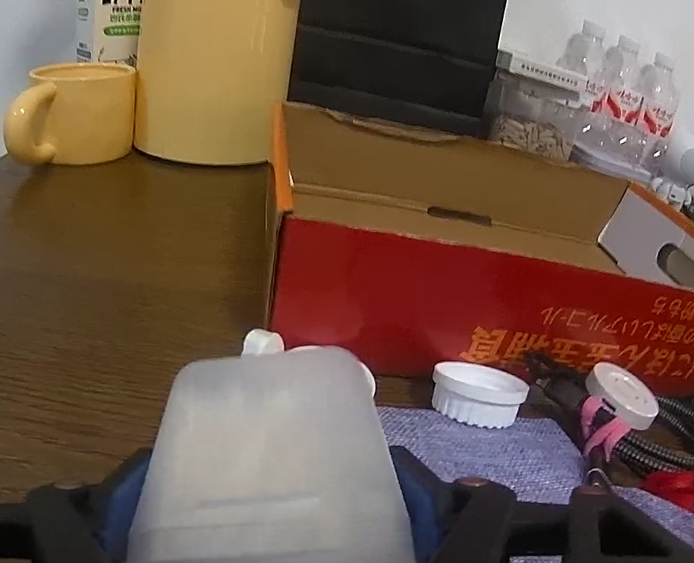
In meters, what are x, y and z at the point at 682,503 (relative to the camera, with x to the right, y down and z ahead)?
(0.122, 0.074, 0.155)

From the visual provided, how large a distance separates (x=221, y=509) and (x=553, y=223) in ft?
1.42

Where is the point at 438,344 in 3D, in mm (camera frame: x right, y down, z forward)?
(40, 26, 233)

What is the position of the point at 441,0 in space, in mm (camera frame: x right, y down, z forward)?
(109, -301, 528)

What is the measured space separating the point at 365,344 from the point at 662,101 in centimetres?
67.7

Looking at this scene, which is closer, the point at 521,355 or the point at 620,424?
the point at 620,424

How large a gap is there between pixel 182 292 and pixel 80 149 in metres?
0.22

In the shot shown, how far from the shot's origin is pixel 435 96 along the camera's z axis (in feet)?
1.88

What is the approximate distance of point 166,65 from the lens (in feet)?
1.34

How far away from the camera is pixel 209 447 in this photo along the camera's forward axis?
12.2cm

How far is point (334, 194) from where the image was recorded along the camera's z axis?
42.7 centimetres

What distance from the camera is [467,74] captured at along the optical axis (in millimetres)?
562

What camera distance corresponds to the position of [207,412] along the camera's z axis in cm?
13.4

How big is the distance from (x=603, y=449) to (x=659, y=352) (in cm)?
8.3

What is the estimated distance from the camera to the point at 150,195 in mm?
374

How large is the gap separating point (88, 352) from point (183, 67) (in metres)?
0.28

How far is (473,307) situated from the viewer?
8.84 inches

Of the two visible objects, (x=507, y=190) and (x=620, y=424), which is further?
(x=507, y=190)

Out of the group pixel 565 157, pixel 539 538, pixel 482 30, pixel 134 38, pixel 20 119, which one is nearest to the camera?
pixel 539 538

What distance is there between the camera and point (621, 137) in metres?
0.67

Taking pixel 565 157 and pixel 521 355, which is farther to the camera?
pixel 565 157

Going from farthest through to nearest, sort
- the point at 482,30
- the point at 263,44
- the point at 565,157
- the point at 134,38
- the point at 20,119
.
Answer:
the point at 565,157 > the point at 482,30 > the point at 134,38 > the point at 263,44 > the point at 20,119

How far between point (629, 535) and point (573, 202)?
1.393ft
